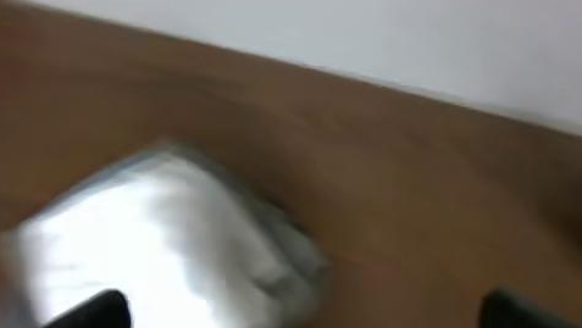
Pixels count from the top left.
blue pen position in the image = not found
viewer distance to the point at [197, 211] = 43.7 cm
